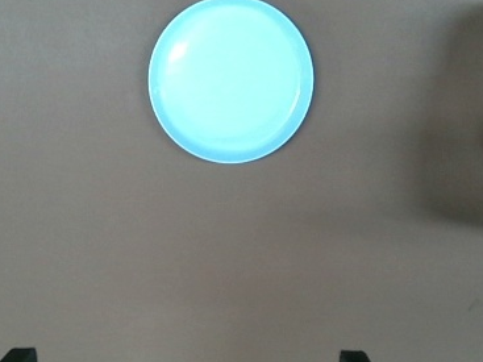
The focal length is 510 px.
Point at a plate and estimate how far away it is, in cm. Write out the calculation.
Position in the image: (232, 62)
Edge pixels: (149, 79), (312, 79)
Span in the image = 312 - 149 = 163 px
Physical span: about 18.4 cm
Depth = focal length * physical span / span in the image = 510 * 18.4 / 163 = 57.6 cm
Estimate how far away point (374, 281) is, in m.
0.638
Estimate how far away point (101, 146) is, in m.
0.612
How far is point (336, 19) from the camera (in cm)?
57.3
